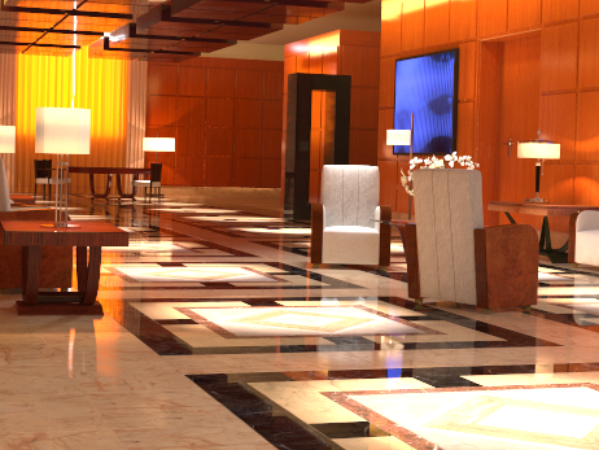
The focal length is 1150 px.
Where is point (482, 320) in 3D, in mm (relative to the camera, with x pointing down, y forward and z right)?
(609, 7407, 1167)

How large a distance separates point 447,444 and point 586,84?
30.4 feet

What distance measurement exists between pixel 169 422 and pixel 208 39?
18.6 m

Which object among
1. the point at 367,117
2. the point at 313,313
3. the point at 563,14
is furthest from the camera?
the point at 367,117

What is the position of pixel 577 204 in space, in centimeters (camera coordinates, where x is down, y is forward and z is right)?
(-24, 1286, 308)

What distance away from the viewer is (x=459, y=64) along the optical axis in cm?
1554

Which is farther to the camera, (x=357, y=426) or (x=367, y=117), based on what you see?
(x=367, y=117)

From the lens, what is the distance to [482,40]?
15018mm

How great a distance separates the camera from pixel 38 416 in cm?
430

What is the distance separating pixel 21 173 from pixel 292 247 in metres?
17.4

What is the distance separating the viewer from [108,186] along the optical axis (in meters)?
24.9

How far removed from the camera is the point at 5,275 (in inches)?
313

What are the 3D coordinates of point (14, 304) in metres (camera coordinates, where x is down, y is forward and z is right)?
(0.52, 7.48, -1.86)

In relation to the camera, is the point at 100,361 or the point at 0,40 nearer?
the point at 100,361

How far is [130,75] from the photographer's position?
2983cm

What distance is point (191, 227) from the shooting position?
16458mm

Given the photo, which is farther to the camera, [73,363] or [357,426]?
[73,363]

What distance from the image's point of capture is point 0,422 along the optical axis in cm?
419

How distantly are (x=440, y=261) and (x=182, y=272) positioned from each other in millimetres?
2758

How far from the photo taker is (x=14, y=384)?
4.88m

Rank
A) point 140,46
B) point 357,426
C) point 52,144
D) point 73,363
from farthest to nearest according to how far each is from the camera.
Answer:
point 140,46, point 52,144, point 73,363, point 357,426

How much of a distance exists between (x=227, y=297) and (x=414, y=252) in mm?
1362

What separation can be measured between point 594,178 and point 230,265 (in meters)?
4.34
